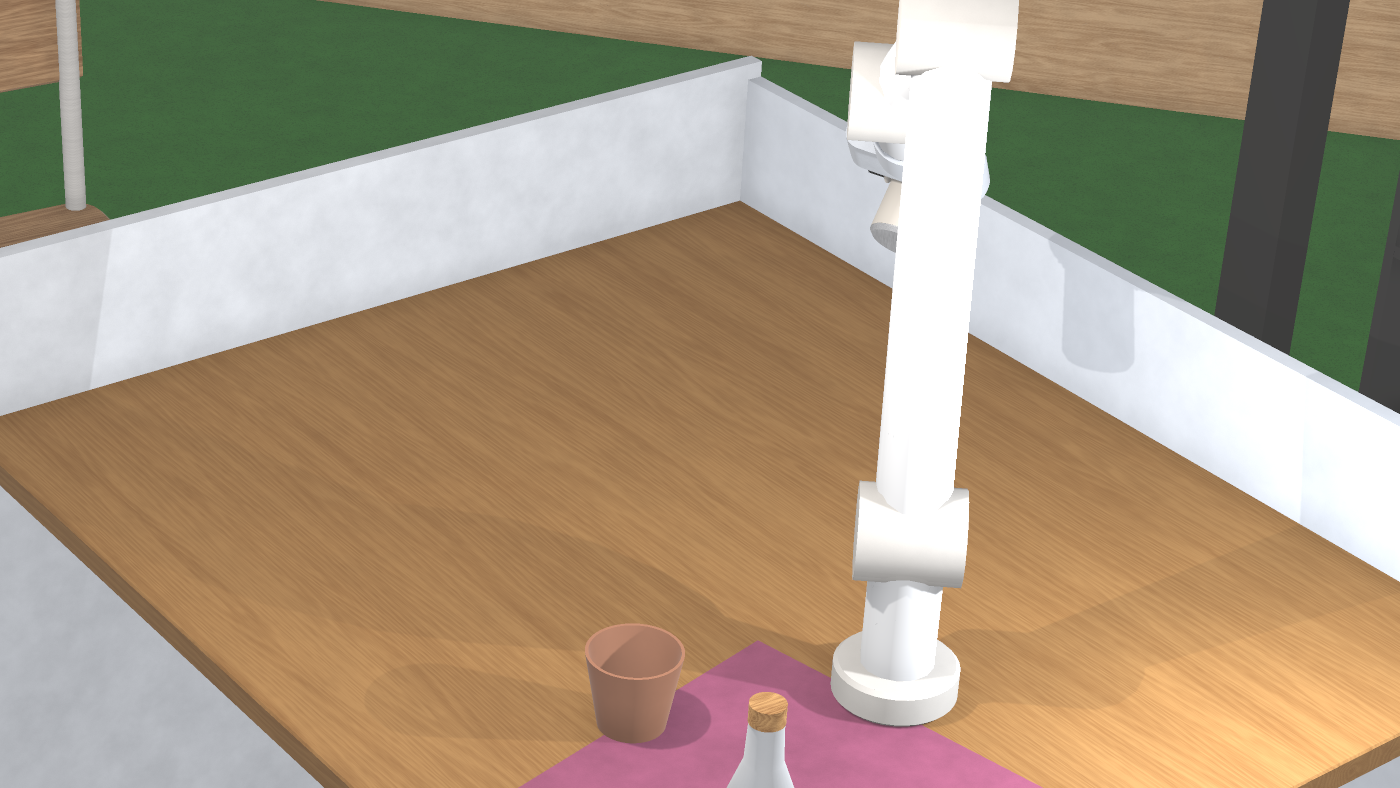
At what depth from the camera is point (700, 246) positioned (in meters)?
3.47

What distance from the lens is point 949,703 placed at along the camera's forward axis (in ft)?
8.67

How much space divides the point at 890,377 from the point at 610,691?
0.37 meters

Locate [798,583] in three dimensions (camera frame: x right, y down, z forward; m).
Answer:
(0.095, 0.183, 2.830)

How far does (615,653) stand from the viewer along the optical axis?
2614 mm

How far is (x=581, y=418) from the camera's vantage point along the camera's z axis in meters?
3.09

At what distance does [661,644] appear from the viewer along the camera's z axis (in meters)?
2.61

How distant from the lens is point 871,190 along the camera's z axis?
3.38 m

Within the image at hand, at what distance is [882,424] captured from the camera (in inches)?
100.81

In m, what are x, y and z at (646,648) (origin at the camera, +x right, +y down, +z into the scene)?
(-0.048, 0.227, 2.616)

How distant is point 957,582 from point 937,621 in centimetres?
6.6

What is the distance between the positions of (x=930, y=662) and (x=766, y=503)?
37.3cm

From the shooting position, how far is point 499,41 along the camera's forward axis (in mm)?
5884

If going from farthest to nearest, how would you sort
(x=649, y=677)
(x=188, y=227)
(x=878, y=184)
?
1. (x=878, y=184)
2. (x=188, y=227)
3. (x=649, y=677)

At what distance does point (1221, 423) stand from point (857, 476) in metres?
0.38

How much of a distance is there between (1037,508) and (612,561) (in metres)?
0.45

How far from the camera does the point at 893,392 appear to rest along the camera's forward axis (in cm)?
253.6

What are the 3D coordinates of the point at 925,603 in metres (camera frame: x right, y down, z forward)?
(0.200, 0.186, 2.595)

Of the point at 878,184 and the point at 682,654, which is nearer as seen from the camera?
the point at 682,654

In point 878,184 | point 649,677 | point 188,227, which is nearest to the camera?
point 649,677

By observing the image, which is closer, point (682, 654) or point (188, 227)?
point (682, 654)

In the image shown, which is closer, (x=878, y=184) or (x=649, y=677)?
(x=649, y=677)

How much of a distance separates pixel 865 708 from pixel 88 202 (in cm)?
285.9
